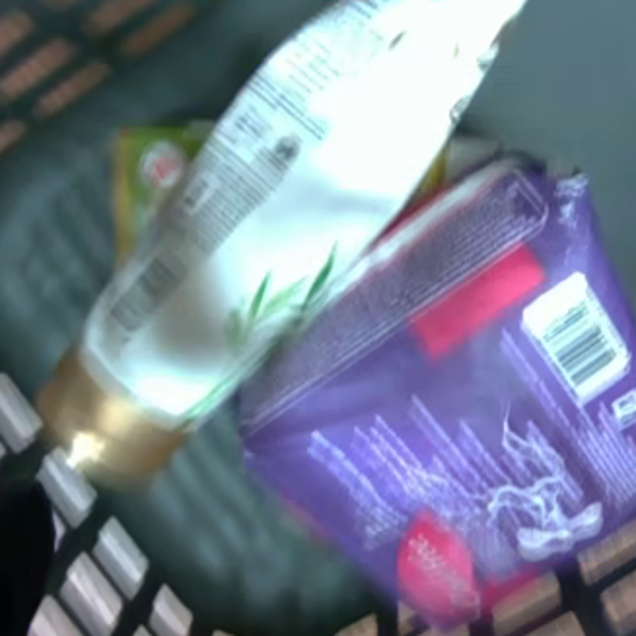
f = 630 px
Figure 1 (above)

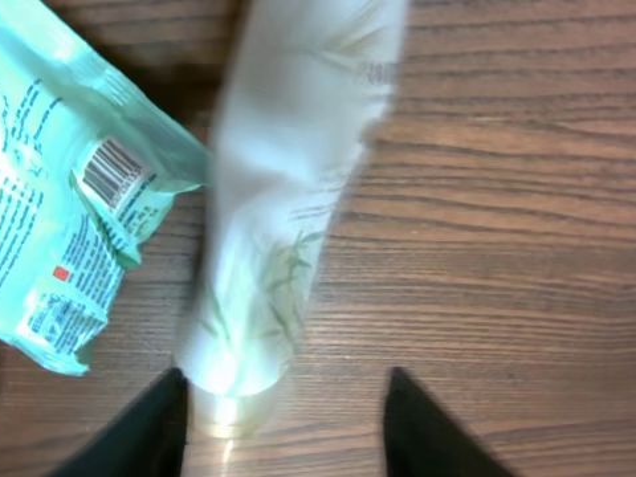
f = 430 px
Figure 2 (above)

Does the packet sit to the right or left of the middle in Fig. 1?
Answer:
right
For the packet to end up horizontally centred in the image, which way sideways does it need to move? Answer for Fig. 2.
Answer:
right
